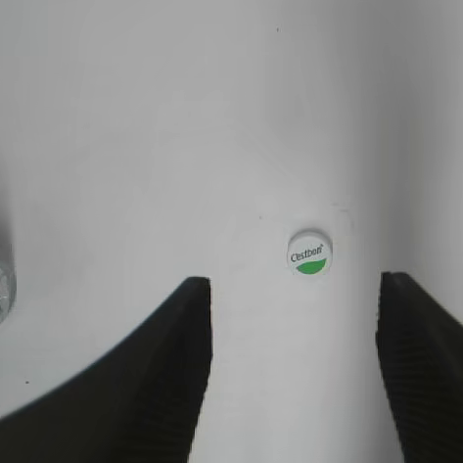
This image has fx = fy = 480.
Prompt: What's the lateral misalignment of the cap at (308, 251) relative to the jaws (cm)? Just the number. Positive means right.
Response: +1.2

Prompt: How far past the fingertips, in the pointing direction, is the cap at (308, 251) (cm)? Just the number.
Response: 18.4

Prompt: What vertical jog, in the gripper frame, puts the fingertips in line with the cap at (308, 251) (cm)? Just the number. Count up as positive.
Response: -8.6

